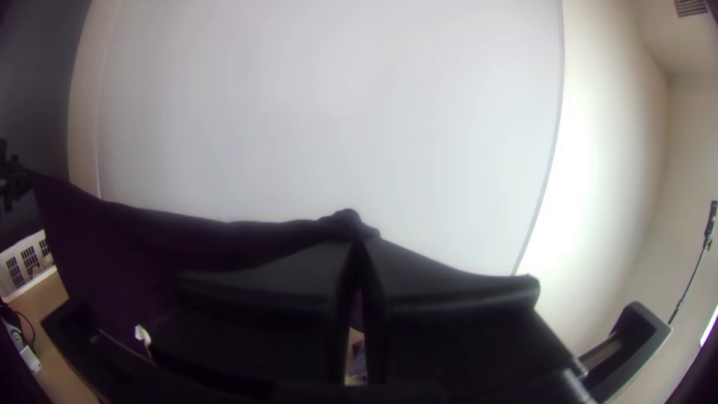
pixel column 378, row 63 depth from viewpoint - 638 mm
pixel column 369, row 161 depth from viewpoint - 679 mm
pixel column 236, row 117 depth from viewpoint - 671 mm
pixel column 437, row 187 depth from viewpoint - 683 mm
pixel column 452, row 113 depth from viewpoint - 650 mm
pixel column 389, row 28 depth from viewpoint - 619 mm
